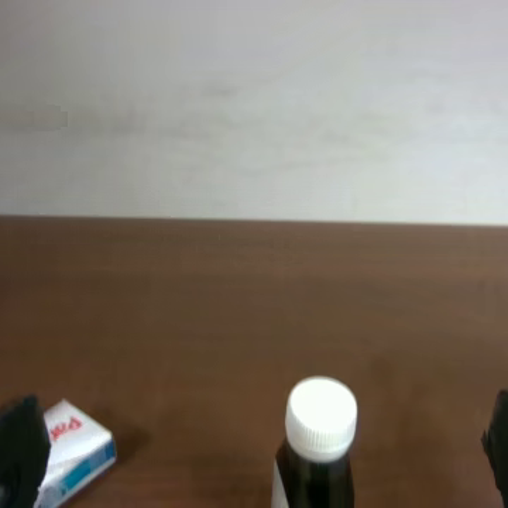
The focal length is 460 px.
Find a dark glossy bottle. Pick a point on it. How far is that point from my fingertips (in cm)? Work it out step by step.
Where the fingertips would meet: pixel (268, 417), depth ≈ 9.5 cm
Dark glossy bottle: pixel (313, 473), depth ≈ 19.1 cm
Forward = object depth − fingertip depth = 19.1 − 9.5 = 9.6 cm
Right of the fingertips ≈ 1.8 cm
Down from the fingertips ≈ 5.8 cm
Distance = √(forward² + right² + down²) = √(9.6² + 1.8² + 5.8²) = 11.4 cm
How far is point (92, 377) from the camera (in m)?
0.359
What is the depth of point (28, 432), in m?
0.088
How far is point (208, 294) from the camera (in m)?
0.474
